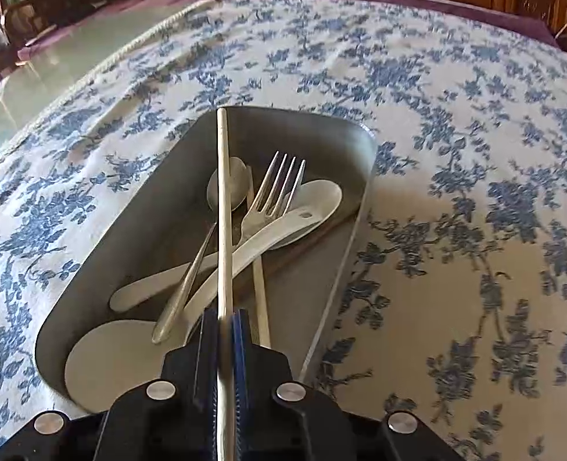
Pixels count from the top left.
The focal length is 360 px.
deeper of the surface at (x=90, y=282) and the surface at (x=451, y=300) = surface at (x=451, y=300)
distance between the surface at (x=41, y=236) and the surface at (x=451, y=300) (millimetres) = 310
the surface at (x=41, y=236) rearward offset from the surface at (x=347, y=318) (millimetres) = 57
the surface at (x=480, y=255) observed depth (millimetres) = 211
